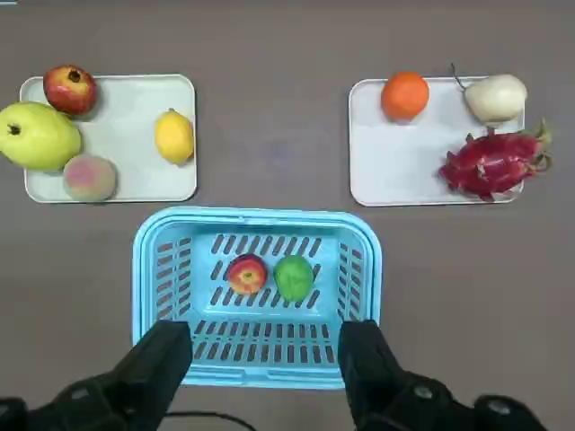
### Can you measure the red apple at pixel (247, 273) to the pale green-pink fruit at pixel (88, 176)?
[1] 55 centimeters
[2] 17 centimeters
[3] 9 centimeters
[4] 30 centimeters
4

### What's the 3D distance the dark-red fruit at pixel (70, 88) to the orange at pixel (403, 93)?
[1] 114 centimeters
[2] 52 centimeters
2

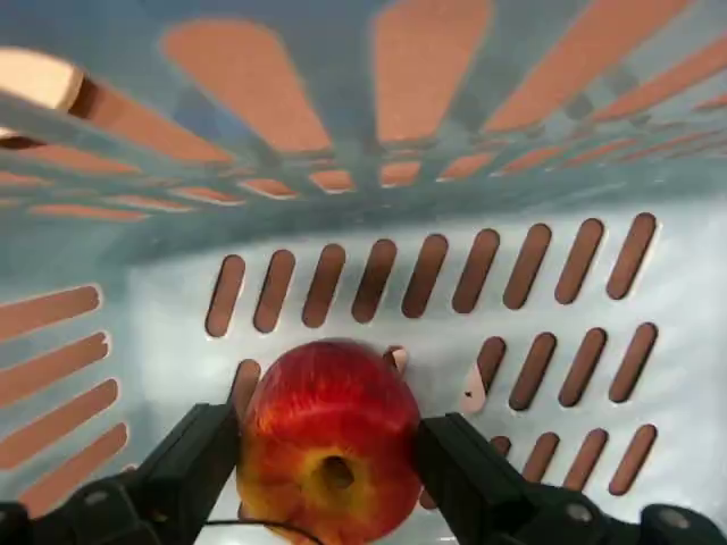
### Can you measure the spot at pixel (81, 334) to the red apple at pixel (327, 399)?
[1] 10 centimeters
[2] 6 centimeters
1

### What's the 3D distance the spot at pixel (210, 443) to the spot at pixel (275, 351)?
[1] 4 centimeters
[2] 8 centimeters
[3] 17 centimeters
2

